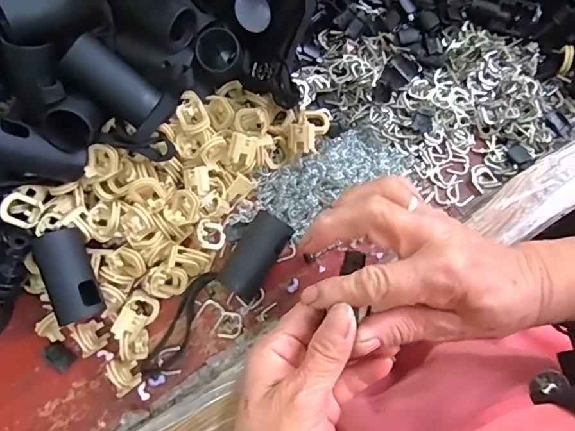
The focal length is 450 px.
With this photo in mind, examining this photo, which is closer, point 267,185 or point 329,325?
point 329,325

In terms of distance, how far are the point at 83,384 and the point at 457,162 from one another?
0.334 meters

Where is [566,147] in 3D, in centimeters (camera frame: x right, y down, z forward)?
(22.1, -5.4, 35.4)

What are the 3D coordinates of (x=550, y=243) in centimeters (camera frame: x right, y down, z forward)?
(15.2, 1.6, 25.9)

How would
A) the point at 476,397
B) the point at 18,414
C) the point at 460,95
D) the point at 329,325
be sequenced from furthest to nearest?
the point at 460,95
the point at 18,414
the point at 476,397
the point at 329,325

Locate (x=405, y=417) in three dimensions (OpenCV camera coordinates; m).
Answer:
(0.076, 0.130, 0.288)

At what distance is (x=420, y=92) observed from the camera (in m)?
0.373

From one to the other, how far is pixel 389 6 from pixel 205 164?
0.214 meters

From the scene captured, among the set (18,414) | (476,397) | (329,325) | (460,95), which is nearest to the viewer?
(329,325)

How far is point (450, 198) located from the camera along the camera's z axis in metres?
0.359

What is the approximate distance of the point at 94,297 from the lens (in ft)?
0.989

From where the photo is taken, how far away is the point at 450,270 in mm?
212

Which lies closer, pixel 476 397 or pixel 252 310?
pixel 476 397

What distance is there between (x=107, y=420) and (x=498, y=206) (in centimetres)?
32.9

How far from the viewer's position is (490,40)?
37.1 cm

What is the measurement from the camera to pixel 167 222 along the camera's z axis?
0.323 metres

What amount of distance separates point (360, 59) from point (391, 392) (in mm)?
269

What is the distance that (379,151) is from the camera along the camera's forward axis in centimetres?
35.7

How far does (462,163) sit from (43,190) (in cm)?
32.4

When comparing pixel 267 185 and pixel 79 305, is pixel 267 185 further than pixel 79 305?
Yes

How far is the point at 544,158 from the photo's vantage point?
0.353 m

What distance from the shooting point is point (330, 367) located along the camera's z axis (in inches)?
8.51

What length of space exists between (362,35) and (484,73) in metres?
0.107
